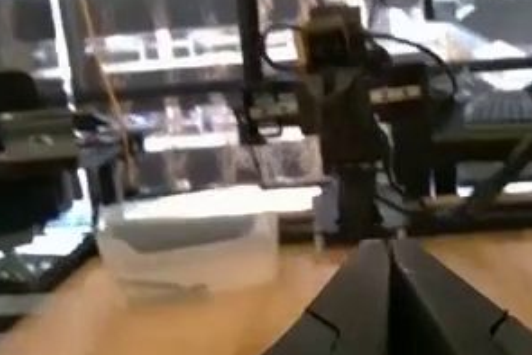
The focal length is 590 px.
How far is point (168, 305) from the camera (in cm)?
61.3
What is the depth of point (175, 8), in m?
3.160
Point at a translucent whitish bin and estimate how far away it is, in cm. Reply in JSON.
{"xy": [215, 224], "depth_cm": 67.4}
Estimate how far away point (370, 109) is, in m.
0.581
